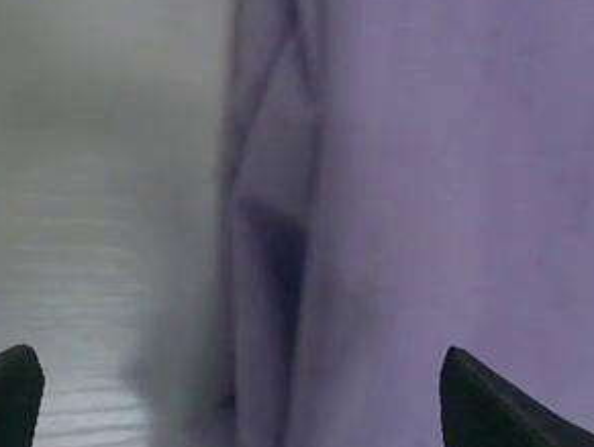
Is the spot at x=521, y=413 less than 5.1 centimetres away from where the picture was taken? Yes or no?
no

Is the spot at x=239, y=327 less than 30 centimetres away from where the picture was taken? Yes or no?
yes

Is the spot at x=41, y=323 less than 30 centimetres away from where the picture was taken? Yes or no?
yes

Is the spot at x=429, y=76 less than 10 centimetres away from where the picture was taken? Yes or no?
no

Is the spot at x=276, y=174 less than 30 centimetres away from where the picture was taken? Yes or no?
yes

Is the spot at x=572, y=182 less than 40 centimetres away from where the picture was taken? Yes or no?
yes

